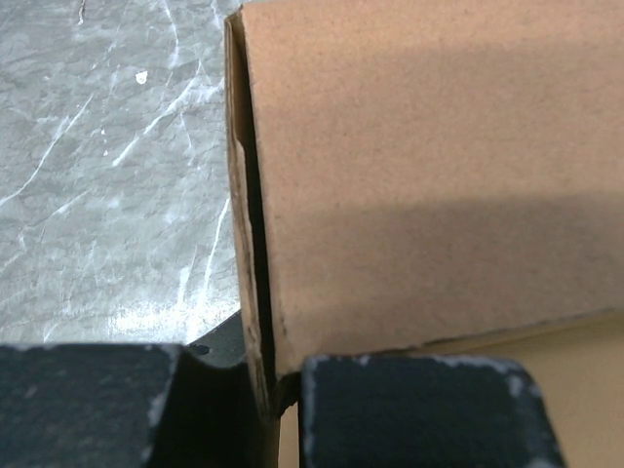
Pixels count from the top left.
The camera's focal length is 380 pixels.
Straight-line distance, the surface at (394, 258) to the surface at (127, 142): 23.7 cm.
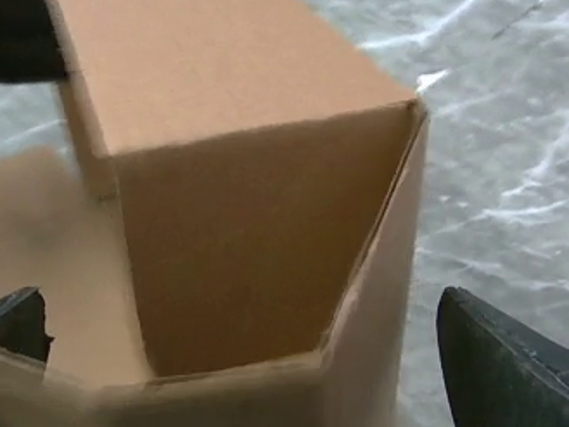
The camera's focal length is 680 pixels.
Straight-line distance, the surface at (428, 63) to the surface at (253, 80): 32.9 cm.
